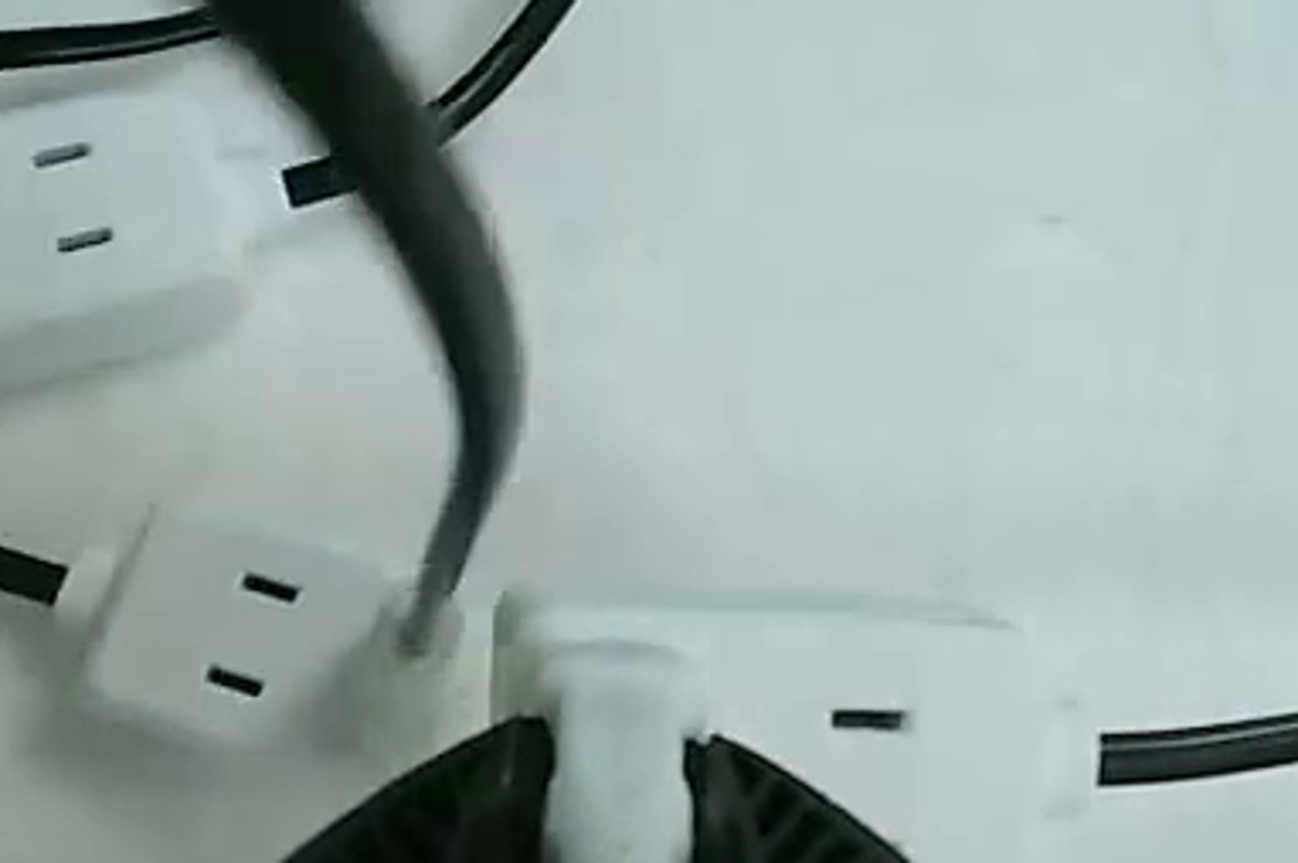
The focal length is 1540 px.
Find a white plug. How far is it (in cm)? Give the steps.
Position in the image: (229, 633)
Endpoints: (61, 602), (450, 680)
Apparent size = √((450 − 61)² + (680 − 602)²) = 397 px
True size ≈ 5.1 cm
Depth = focal length × true size ÷ apparent size = 1540 × 5.1 ÷ 397 = 19.8 cm
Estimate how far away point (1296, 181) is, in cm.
23.5
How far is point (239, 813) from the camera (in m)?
0.204
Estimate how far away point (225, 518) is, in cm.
19.0
